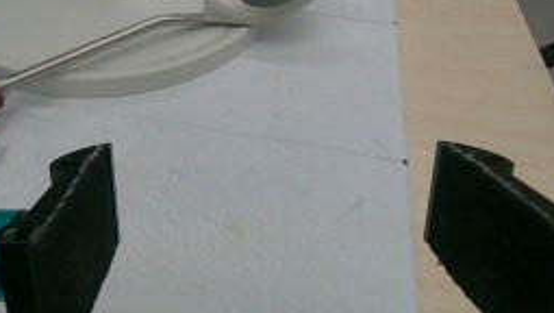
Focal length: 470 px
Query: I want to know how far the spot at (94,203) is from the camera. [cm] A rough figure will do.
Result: around 9 centimeters
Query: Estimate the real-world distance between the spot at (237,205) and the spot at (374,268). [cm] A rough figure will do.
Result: around 6 centimeters
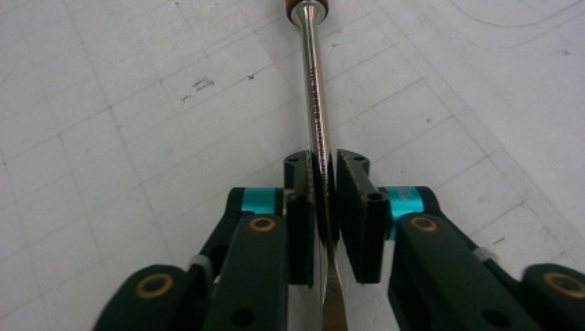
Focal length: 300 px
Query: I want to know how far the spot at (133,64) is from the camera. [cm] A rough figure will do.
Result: around 13 centimeters
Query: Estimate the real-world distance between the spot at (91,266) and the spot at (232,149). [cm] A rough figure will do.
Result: around 7 centimeters
